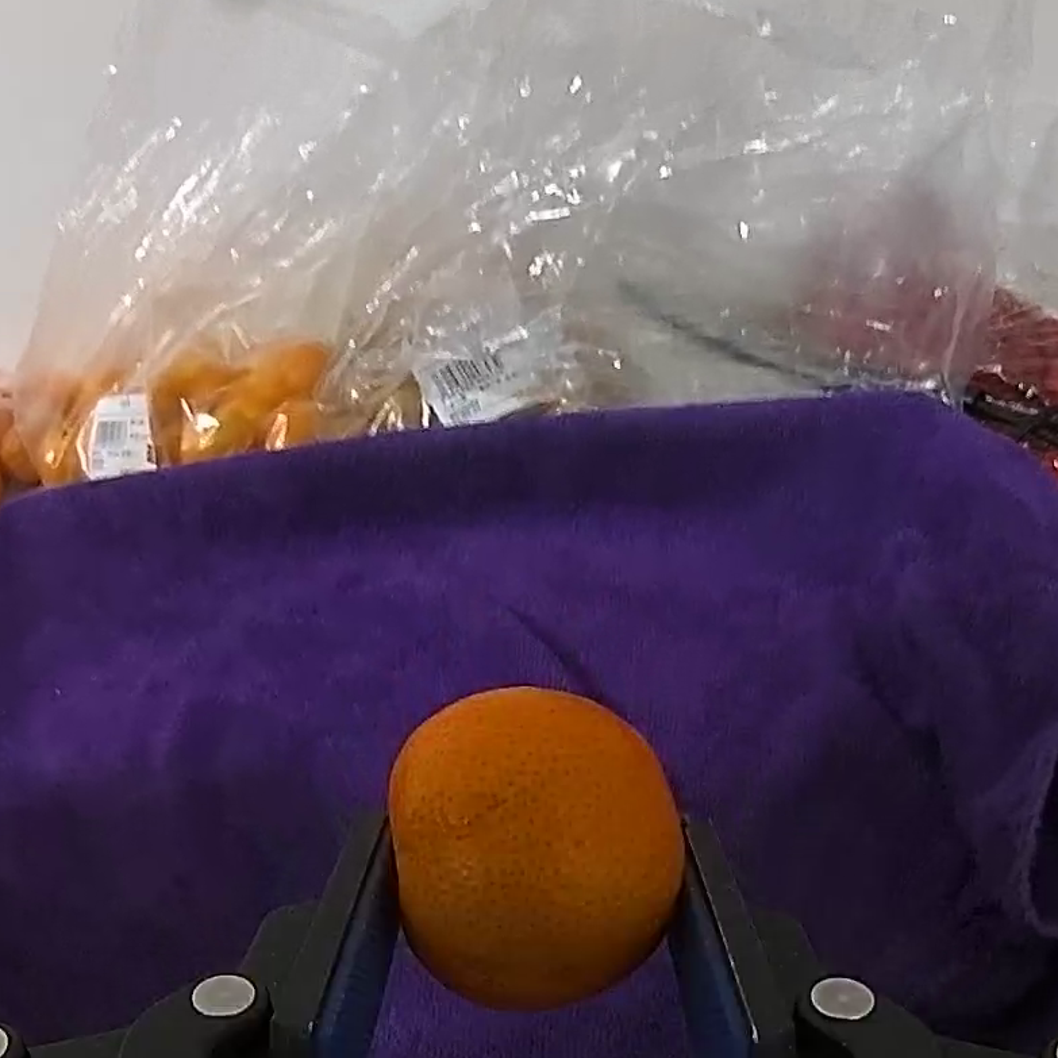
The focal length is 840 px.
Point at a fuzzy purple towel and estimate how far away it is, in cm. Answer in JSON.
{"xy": [851, 614], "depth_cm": 19.5}
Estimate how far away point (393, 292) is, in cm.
27.9
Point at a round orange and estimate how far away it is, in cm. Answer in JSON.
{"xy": [535, 827], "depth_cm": 9.8}
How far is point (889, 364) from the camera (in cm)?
23.0
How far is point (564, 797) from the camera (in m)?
0.100
